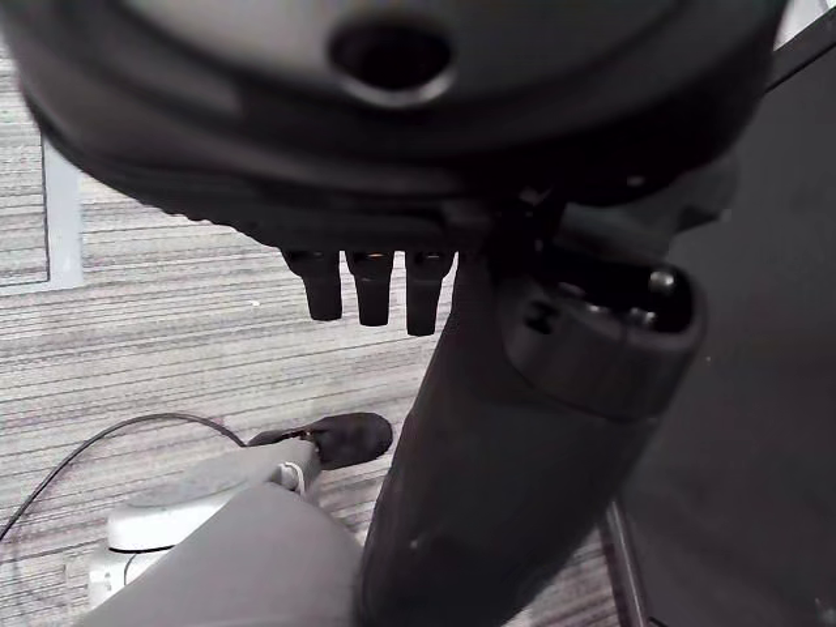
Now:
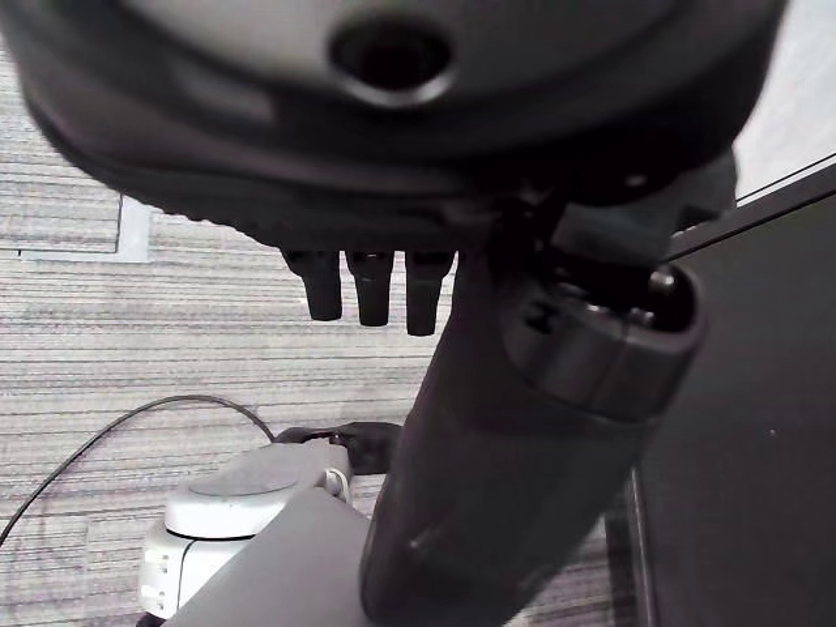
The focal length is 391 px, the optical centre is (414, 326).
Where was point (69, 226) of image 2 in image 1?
hidden
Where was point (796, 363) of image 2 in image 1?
out of view
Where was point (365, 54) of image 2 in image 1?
on the gripper
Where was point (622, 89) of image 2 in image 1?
on the gripper
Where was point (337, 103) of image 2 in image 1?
on the gripper
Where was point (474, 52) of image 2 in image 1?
on the gripper
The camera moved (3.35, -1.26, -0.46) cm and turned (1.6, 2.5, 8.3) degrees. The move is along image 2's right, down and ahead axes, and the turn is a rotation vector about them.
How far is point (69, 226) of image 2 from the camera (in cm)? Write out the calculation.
Same point in image 1: hidden, so can't triangulate
Depth by eye ≈ 26.4 cm
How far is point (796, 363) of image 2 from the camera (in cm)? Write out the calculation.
Same point in image 1: out of view, so can't triangulate
Depth by eye ≈ 48.4 cm
